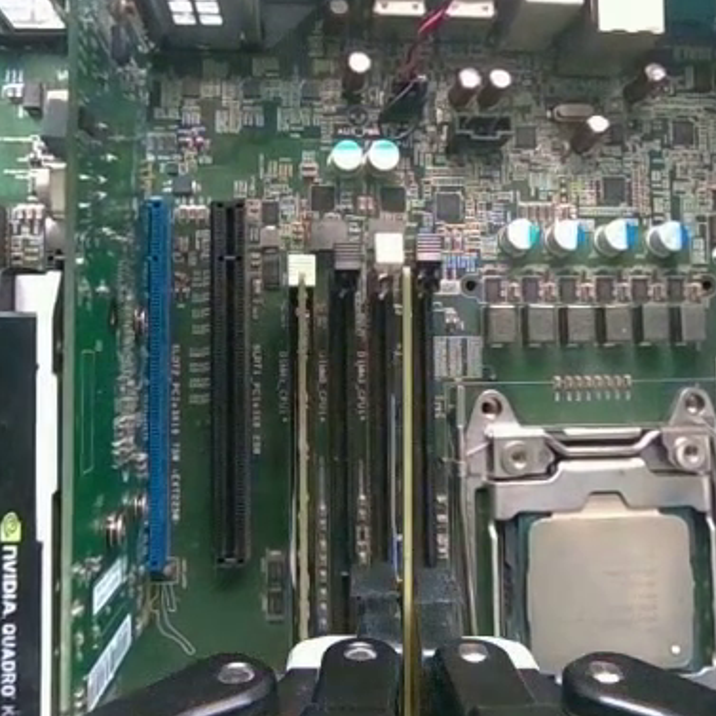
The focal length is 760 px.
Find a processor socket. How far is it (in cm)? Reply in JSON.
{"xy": [608, 551], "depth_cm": 19.1}
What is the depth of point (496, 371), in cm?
19.9
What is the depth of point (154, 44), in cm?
18.9
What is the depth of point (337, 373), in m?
0.194
